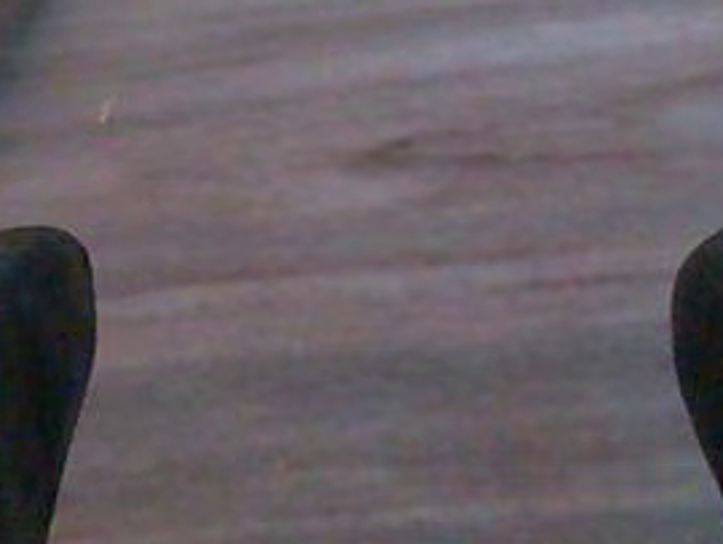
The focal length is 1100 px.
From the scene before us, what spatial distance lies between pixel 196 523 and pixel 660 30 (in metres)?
0.165

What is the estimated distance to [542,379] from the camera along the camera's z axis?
0.170 meters

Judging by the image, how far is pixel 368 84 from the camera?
0.809 feet

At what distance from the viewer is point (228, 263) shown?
0.200m

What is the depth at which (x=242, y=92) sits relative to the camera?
0.250 m

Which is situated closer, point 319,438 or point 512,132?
point 319,438

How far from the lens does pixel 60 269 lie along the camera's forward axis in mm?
96

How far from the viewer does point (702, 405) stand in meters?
0.099

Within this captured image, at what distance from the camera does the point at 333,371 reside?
0.175 metres

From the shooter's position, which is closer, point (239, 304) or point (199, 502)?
point (199, 502)

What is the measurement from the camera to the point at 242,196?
0.216 m

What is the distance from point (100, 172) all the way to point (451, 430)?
0.341 feet

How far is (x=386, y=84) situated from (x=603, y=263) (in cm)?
7.8

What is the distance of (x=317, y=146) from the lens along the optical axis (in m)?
0.229

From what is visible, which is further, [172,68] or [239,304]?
[172,68]

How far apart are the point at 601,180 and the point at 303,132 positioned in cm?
6.4

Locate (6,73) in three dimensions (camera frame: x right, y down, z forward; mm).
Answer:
(-89, -50, 268)

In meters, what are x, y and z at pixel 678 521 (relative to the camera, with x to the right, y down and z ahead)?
(0.042, 0.033, 0.147)

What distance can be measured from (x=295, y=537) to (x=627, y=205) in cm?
9.2

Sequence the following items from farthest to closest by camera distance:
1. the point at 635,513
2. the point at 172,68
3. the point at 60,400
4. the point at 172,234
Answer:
the point at 172,68 → the point at 172,234 → the point at 635,513 → the point at 60,400

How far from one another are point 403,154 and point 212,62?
0.065m

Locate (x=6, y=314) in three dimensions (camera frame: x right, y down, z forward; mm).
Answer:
(-27, 3, 82)

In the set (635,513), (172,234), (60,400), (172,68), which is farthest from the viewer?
(172,68)
